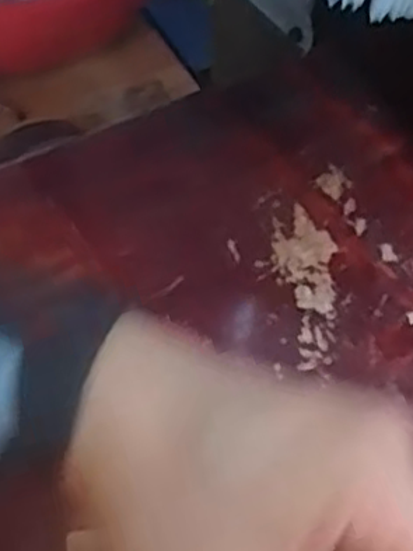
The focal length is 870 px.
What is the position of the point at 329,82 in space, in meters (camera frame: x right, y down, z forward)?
(0.077, -0.121, 0.534)

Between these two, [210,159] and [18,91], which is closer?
[210,159]

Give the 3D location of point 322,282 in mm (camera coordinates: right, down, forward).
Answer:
(60, 3, 452)

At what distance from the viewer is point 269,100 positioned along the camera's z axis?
1.716 feet

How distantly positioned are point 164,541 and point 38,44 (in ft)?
2.202

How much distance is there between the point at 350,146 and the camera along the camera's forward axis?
509mm

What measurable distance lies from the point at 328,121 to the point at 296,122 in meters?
0.021

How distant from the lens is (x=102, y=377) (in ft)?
0.698

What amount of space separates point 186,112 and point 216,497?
14.35 inches

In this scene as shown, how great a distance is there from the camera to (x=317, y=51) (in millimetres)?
570

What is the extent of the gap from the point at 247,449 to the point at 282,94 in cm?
36.2

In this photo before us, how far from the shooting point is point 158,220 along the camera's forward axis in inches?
18.39

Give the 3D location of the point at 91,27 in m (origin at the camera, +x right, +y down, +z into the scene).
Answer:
(-0.109, -0.236, 0.814)

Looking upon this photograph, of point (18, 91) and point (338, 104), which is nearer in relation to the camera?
point (338, 104)

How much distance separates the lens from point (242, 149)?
1.646 ft

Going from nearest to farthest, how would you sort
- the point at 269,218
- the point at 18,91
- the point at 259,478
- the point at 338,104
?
the point at 259,478 → the point at 269,218 → the point at 338,104 → the point at 18,91

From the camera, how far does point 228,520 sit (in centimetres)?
19.6

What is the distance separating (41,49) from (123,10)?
0.089 metres

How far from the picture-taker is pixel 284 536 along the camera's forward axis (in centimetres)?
19.5

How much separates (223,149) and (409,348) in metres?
0.158

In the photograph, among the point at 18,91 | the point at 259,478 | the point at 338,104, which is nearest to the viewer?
the point at 259,478

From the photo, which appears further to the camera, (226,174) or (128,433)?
(226,174)

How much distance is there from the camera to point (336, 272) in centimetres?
45.6
